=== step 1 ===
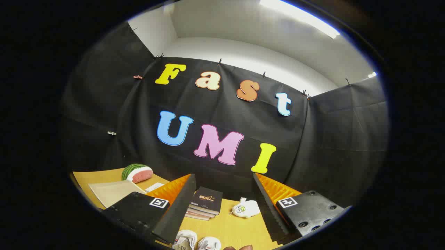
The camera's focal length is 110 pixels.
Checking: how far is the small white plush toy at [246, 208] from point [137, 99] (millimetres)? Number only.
1530
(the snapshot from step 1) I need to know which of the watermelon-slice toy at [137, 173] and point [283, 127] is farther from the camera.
point [283, 127]
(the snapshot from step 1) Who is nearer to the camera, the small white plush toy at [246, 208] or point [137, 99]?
small white plush toy at [246, 208]
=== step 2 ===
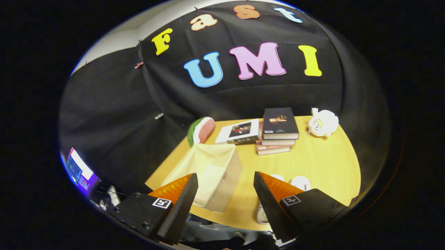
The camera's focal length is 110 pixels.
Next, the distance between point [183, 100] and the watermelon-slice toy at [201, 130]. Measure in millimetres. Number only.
494
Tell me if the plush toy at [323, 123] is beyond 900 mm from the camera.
No
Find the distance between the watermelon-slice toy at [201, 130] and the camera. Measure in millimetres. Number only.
766
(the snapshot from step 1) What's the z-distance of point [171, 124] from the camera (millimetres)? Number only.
951
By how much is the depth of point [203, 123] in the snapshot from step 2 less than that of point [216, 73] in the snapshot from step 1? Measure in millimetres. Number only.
258
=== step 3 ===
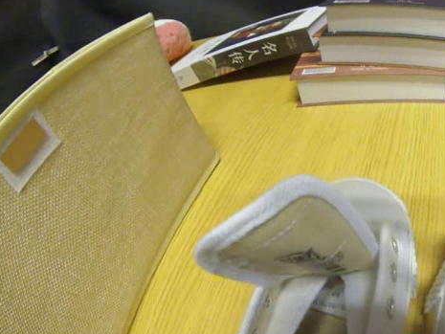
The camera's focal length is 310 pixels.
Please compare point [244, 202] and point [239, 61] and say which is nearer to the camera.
point [244, 202]
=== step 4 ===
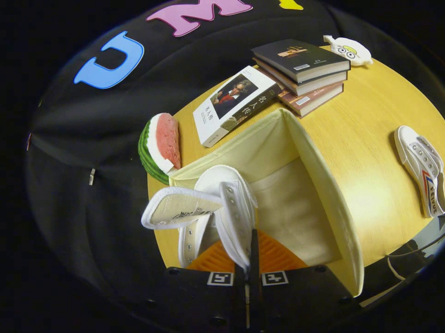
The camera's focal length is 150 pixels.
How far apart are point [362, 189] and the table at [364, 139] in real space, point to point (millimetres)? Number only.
129
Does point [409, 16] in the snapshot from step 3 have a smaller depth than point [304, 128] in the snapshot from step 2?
Yes
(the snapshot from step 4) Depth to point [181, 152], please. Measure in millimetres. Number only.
536
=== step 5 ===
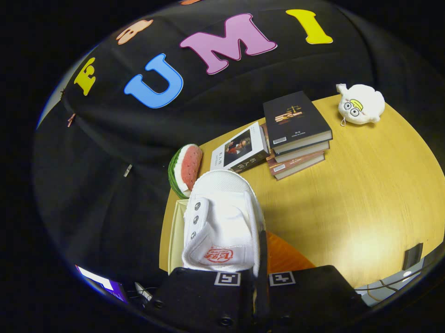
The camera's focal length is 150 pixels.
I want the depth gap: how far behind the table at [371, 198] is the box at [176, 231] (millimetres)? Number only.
135
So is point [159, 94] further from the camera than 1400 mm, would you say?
No
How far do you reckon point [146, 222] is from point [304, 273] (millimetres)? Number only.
1216
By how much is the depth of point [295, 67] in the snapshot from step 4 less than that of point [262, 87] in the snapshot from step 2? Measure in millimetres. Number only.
558
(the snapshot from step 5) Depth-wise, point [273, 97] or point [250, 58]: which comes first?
point [250, 58]
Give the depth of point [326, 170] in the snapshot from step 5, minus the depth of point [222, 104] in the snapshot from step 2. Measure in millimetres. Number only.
-626
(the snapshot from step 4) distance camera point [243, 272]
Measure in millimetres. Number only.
69
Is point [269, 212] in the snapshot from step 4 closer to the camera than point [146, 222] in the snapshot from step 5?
Yes
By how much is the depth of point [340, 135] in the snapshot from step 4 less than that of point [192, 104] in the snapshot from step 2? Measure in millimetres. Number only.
791
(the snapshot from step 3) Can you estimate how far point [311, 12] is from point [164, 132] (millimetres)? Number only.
329
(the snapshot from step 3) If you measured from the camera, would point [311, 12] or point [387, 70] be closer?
point [387, 70]
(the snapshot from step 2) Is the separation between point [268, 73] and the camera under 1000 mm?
Yes
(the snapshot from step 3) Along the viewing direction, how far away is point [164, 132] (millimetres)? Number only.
247
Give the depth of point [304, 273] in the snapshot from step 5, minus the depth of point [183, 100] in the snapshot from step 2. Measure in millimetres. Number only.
-985
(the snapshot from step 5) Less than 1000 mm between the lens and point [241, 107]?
Yes
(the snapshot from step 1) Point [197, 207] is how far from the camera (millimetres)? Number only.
416
